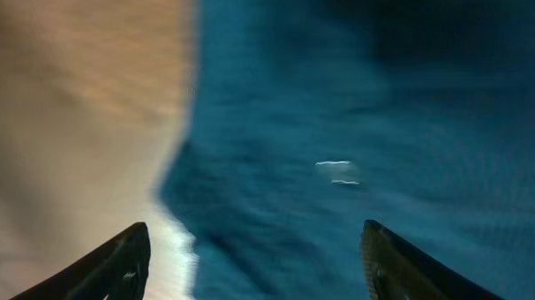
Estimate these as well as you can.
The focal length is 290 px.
(1) Can you tell me the distance from the gripper's fingers to the cloth at <376, 76>, in meters? Return JSON.
Solution: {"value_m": 0.16}
